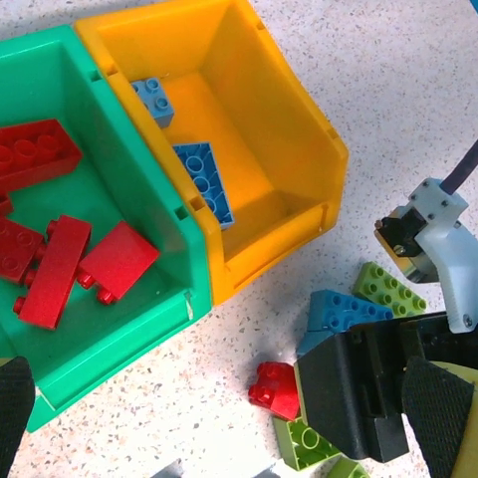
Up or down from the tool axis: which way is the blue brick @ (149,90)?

up

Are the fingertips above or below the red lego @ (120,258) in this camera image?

below

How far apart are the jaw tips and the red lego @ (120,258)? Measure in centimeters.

15.1 cm

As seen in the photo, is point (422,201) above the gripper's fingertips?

yep

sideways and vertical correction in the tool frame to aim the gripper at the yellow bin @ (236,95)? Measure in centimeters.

right 1.2 cm / up 3.5 cm

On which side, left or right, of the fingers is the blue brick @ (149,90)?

left

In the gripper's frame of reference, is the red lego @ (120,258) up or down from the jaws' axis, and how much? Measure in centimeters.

down 4.3 cm

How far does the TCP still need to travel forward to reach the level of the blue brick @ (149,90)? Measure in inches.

9.1 in

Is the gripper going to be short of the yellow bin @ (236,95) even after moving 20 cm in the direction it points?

yep

